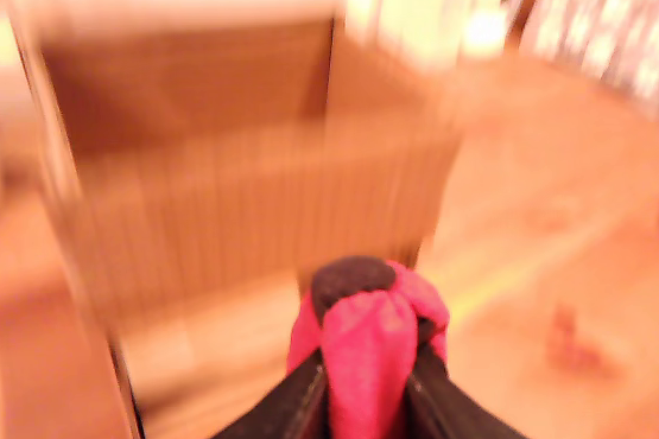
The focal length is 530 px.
**What does the brown cardboard dice tower measure across?**
5.6 in.

**Depth to the brown cardboard dice tower, please.**
11.4 in.

